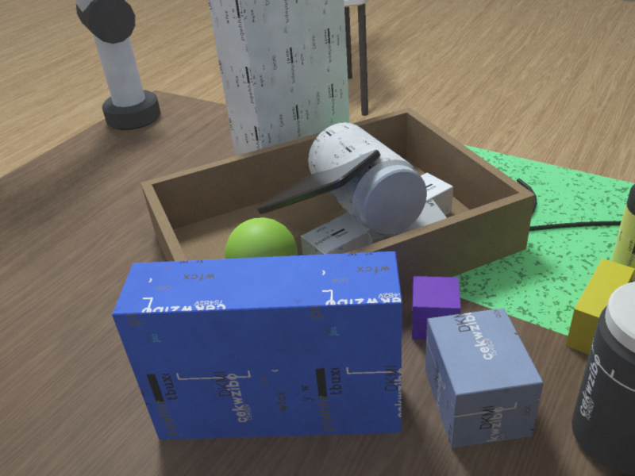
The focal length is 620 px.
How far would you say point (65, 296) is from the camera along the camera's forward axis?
715 millimetres

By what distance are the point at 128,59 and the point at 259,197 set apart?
371mm

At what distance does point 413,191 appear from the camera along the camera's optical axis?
655 millimetres

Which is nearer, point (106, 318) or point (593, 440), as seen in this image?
point (593, 440)

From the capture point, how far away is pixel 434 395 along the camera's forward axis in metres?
0.559

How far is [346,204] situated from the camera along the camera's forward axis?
0.674 m

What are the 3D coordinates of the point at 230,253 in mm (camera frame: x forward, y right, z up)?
(656, -92, -16)

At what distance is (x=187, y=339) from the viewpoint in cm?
47.0

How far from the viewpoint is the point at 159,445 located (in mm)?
543

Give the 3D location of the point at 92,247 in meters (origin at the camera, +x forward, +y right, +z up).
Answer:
(0.788, -0.285, -0.012)

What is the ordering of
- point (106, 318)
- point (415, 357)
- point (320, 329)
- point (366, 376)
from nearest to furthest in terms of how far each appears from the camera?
point (320, 329)
point (366, 376)
point (415, 357)
point (106, 318)

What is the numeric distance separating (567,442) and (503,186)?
296 mm

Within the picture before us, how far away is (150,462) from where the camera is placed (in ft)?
1.741

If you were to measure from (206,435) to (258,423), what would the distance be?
0.164 feet

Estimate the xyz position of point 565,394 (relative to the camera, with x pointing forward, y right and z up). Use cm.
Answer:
(55.4, 22.1, -14.0)

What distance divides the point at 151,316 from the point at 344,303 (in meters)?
0.142

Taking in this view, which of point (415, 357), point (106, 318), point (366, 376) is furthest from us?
point (106, 318)

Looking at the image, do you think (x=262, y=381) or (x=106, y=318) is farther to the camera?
(x=106, y=318)

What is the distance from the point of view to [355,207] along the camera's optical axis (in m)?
0.657

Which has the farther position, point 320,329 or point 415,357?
point 415,357

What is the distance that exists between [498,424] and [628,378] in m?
0.115

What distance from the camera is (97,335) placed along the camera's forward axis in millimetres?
660

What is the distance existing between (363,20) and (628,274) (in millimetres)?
1837
